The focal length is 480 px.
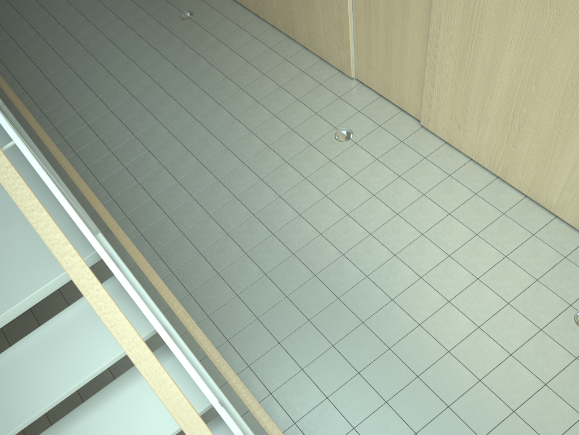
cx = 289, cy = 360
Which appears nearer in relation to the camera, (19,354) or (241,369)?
(19,354)

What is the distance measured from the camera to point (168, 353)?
269 cm

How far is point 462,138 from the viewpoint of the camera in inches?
175

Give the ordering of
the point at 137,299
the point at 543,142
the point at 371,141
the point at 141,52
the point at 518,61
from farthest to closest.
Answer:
the point at 141,52 → the point at 371,141 → the point at 543,142 → the point at 518,61 → the point at 137,299

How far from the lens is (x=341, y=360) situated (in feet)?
12.8

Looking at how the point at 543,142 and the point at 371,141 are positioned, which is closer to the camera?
the point at 543,142

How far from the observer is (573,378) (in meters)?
3.53

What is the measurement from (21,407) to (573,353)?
3.70 meters

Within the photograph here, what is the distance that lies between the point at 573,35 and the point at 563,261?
158 centimetres

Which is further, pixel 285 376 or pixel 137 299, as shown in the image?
pixel 285 376

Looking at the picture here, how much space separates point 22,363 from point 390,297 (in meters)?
2.78

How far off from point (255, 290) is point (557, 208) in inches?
104

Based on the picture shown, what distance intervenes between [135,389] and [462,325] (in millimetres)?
2576

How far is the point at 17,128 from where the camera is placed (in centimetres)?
280

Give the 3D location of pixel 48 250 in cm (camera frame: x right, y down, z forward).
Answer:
(-138, -63, 275)

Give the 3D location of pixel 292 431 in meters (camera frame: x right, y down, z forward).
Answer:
(0.02, 0.54, 3.71)

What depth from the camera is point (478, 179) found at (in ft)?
14.5

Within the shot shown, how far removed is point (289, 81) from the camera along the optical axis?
5.41 m

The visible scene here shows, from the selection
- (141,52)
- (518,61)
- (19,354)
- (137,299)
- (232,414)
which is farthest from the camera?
(141,52)

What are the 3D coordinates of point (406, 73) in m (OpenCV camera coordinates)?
(1.11, -2.73, 4.55)

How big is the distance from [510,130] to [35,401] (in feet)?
13.3

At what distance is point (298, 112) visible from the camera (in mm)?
5181

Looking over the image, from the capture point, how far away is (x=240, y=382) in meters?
3.01
